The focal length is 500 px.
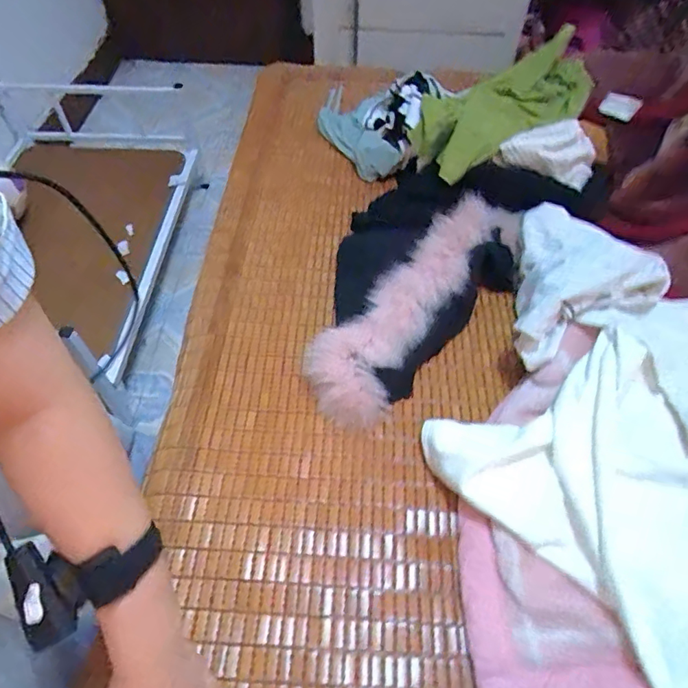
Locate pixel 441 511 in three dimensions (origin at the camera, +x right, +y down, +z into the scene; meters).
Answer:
(0.127, 0.218, 0.657)

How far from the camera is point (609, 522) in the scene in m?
0.597

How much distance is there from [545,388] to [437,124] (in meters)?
0.579

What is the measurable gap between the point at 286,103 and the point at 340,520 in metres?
1.105

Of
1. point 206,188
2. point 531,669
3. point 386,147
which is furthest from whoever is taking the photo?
point 206,188

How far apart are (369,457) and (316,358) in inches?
6.05

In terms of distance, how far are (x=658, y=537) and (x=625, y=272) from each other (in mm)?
350

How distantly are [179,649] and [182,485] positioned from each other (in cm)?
28.0

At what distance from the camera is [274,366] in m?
0.781

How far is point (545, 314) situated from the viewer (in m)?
0.695

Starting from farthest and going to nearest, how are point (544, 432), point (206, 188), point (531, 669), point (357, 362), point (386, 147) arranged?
point (206, 188) > point (386, 147) > point (357, 362) > point (544, 432) > point (531, 669)

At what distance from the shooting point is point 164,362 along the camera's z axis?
142.4cm

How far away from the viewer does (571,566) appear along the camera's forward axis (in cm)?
58.2

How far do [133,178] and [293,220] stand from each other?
90.9 cm

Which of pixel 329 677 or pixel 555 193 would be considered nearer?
pixel 329 677

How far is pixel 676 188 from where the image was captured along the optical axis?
0.941 meters

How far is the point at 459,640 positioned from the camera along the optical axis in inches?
22.52

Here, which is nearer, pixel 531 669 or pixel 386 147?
pixel 531 669

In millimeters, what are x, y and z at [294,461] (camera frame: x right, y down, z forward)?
(-67, 158, 681)

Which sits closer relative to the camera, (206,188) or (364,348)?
(364,348)

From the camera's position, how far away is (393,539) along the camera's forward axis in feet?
2.077

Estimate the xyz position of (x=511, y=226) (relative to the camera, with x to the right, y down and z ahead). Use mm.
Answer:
(298, -208, 899)

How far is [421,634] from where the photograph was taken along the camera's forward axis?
0.567 m
